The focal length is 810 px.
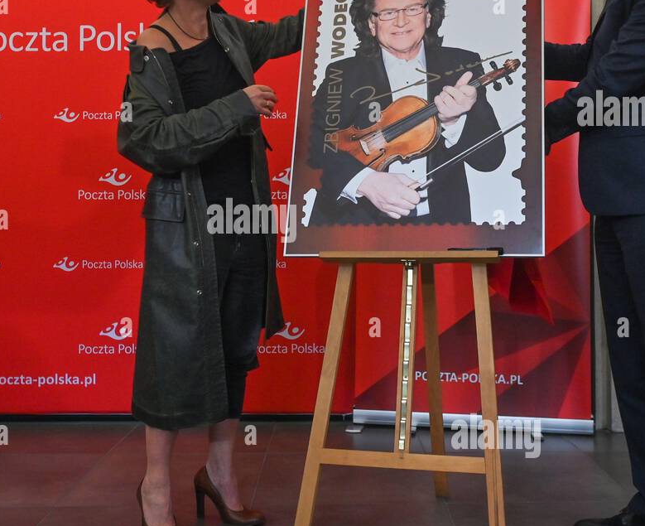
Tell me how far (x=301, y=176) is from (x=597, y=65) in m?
0.86

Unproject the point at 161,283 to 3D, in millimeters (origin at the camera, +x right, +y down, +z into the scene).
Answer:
(-471, 61, 2345)

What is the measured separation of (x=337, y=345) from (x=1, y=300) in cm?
236

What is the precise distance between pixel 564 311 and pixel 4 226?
275 centimetres

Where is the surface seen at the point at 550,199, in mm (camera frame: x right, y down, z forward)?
(1065, -300, 3928)

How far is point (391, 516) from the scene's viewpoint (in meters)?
2.72

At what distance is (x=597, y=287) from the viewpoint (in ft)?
13.0

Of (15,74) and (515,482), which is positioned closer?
(515,482)

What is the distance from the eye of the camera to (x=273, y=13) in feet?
13.2

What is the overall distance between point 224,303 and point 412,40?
964 mm

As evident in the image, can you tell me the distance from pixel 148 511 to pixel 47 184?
2.11 m

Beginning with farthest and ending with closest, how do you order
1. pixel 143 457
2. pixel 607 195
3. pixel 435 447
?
pixel 143 457
pixel 435 447
pixel 607 195

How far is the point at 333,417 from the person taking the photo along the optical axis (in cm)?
410

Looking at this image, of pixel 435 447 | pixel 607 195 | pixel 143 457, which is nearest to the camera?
pixel 607 195

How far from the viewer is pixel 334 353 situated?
2.25 meters

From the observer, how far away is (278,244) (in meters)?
4.04

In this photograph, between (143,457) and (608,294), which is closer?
(608,294)

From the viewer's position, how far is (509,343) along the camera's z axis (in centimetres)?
393

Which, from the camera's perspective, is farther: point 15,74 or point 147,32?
point 15,74

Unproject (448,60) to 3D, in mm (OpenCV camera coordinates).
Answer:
(361, -587, 2388)

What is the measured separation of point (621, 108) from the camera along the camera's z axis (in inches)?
87.8

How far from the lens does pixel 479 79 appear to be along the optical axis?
2.34 m

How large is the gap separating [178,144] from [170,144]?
0.02 meters
